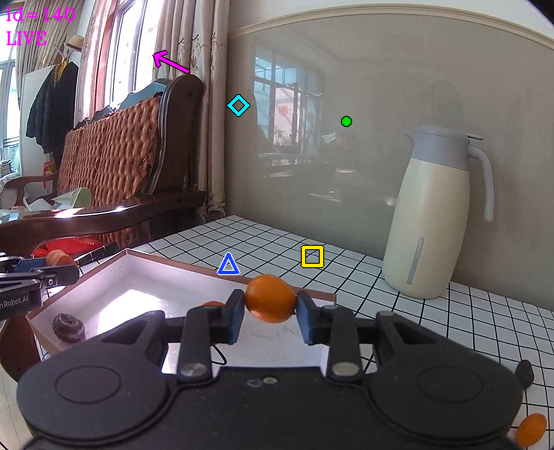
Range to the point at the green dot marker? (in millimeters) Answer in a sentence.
It's roughly 507 mm from the lens.

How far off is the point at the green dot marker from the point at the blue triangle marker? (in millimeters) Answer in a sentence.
That's roughly 386 mm.

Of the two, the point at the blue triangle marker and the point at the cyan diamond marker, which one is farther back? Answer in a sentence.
The point at the cyan diamond marker is deeper.

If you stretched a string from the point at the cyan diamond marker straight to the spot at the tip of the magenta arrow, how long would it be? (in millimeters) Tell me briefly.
Around 432 mm.

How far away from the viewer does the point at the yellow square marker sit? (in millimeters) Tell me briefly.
510 mm or so.

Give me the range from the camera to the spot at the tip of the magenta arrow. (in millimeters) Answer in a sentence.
Its depth is about 691 mm.

